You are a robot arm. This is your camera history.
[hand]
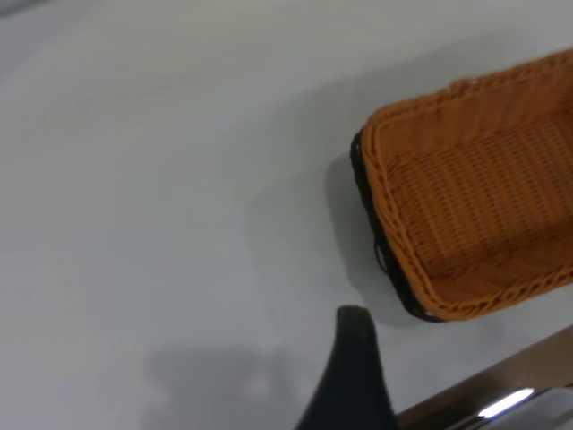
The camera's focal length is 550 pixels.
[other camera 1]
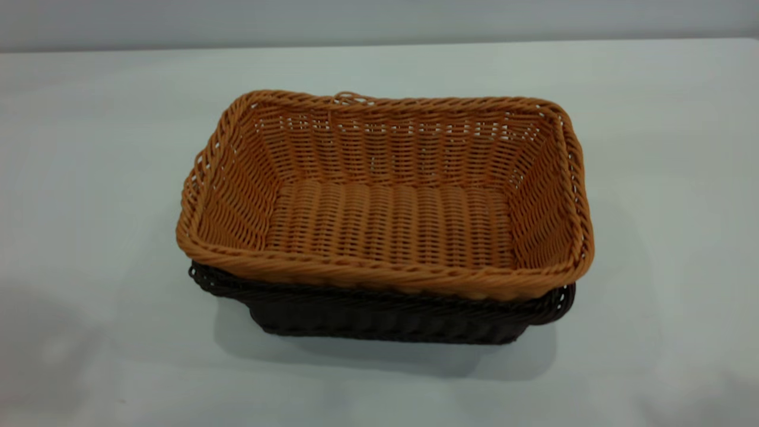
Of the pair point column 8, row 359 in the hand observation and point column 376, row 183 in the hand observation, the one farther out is point column 8, row 359 in the hand observation.
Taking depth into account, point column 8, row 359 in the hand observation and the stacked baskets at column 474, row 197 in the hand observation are 51 cm apart.
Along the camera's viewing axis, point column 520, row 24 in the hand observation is 70 cm out.
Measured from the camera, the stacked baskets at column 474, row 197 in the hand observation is 59 cm away.
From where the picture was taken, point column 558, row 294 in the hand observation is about 63 cm away.
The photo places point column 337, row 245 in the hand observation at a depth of 61 cm.
